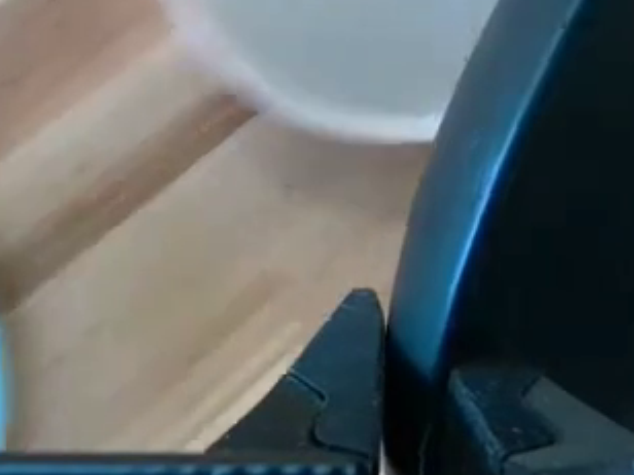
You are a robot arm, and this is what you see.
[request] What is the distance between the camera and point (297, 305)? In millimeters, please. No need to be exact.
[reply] 262 millimeters
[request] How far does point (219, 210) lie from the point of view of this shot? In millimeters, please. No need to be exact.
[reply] 255 millimeters
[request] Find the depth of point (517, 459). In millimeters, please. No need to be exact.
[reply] 58 millimeters
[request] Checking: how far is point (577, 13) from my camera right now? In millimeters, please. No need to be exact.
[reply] 73 millimeters
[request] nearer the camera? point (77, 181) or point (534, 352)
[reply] point (534, 352)
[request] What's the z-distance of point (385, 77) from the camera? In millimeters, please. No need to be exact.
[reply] 264 millimeters
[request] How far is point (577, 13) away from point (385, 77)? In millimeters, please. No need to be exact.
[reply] 195 millimeters
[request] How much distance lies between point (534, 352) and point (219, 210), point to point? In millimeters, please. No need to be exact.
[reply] 147 millimeters
